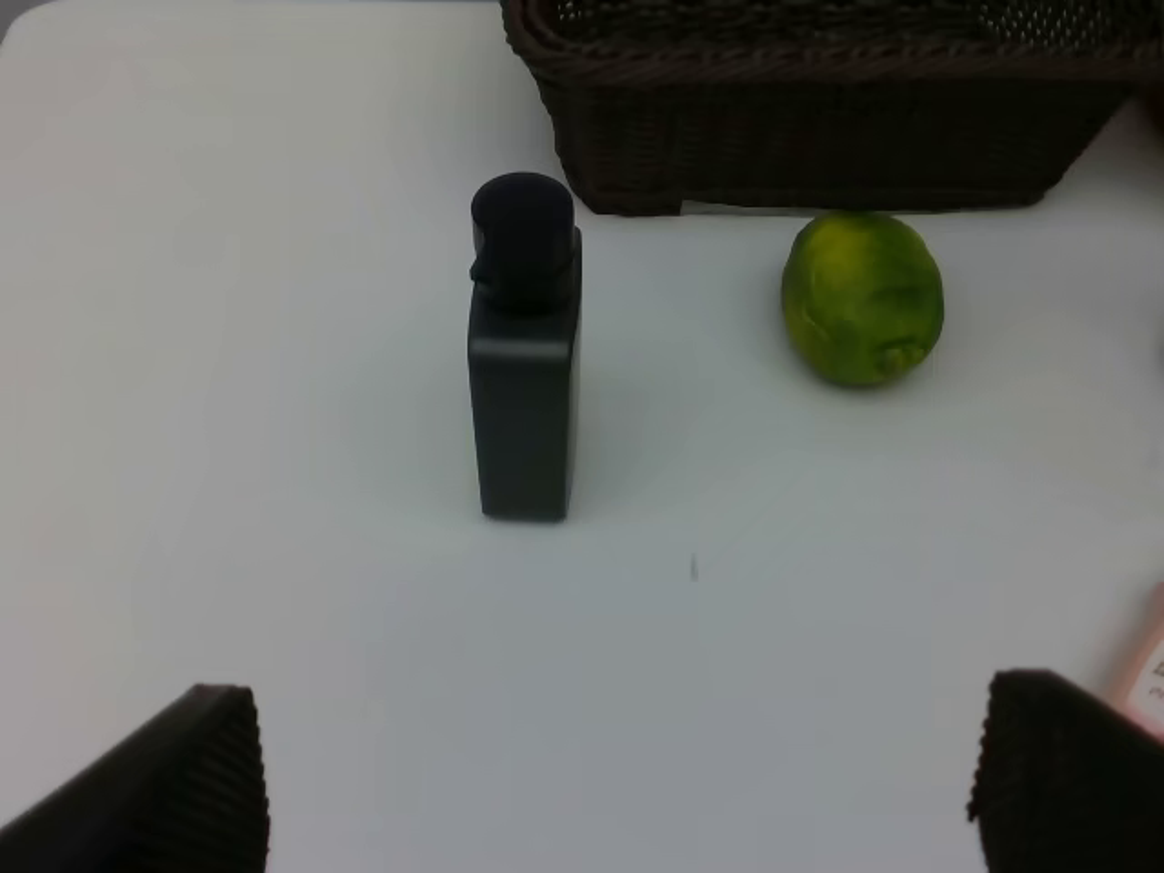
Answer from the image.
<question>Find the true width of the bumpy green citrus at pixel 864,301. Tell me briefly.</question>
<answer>Close to 6.5 cm.</answer>
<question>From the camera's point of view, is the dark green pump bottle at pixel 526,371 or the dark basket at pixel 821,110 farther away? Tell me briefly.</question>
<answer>Farther: the dark basket</answer>
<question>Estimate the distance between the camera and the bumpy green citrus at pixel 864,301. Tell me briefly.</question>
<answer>Roughly 44.5 cm.</answer>
